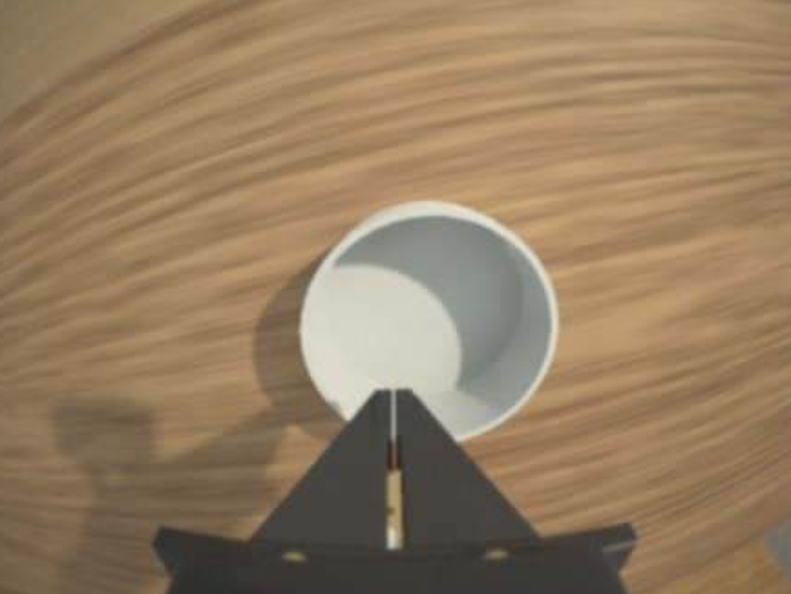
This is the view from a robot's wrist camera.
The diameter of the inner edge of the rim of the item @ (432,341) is 89 mm.
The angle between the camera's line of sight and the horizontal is 71°.
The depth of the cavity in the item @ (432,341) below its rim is 35 mm.
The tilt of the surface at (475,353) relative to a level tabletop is 0°.
